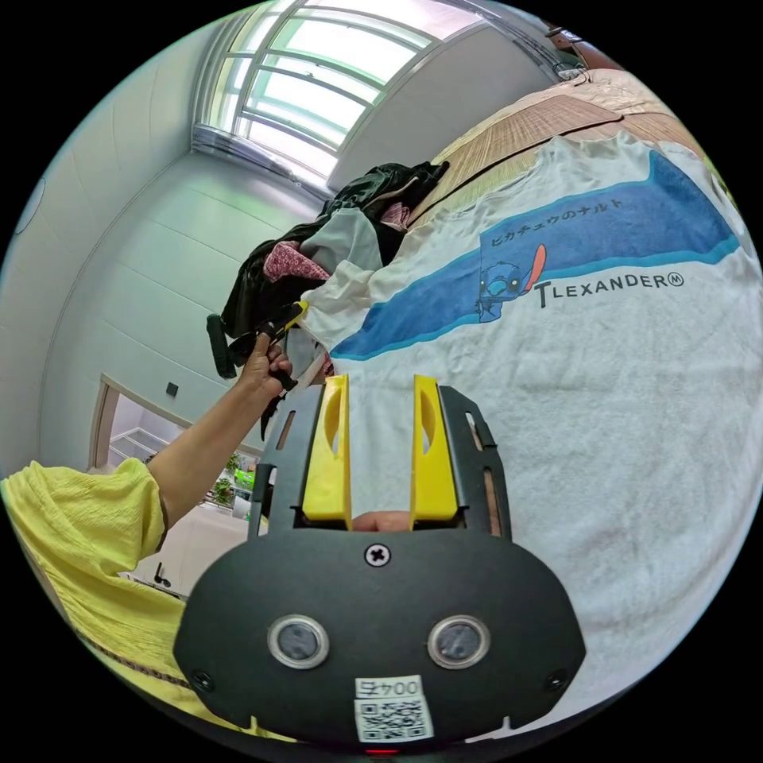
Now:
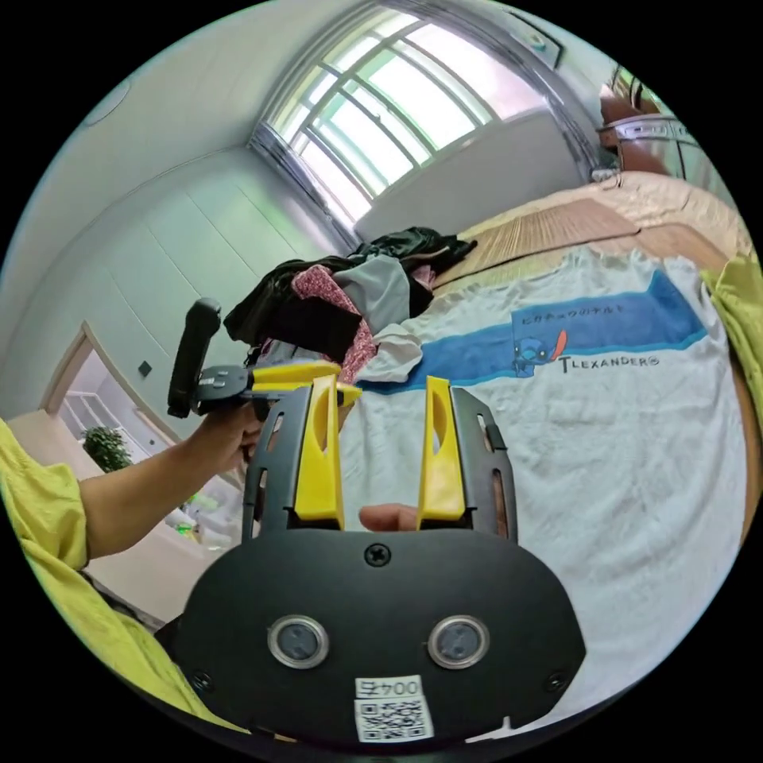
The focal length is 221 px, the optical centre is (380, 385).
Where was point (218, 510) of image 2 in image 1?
hidden
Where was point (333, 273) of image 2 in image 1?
[300, 244]
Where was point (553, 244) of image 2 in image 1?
[526, 144]
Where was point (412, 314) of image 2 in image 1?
[384, 262]
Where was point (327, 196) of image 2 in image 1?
[289, 164]
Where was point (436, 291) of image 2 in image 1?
[410, 228]
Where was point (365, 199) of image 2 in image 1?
[328, 154]
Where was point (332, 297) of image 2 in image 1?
[302, 270]
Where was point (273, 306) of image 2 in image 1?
[252, 296]
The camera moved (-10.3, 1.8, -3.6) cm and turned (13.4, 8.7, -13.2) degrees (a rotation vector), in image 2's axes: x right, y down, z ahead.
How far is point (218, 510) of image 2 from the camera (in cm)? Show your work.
Same point in image 1: hidden, so can't triangulate
Depth: about 211.7 cm
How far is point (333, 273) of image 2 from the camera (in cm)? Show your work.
Same point in image 1: (300, 244)
Lens distortion: too large to triangulate
Depth: about 72.8 cm
